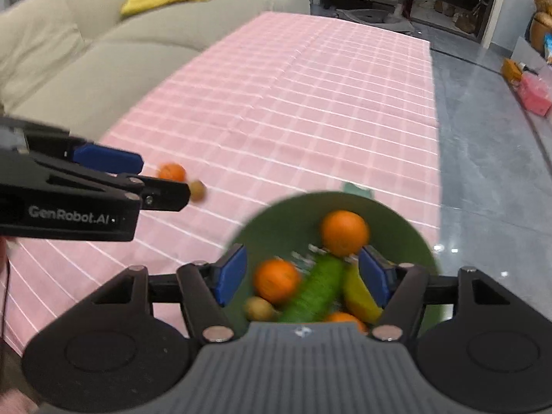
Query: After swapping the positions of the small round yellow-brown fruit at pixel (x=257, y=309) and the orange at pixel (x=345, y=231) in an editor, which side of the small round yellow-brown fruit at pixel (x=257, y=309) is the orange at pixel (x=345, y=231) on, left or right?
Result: Left.
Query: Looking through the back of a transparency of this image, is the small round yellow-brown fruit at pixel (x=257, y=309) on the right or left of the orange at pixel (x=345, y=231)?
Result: Right.
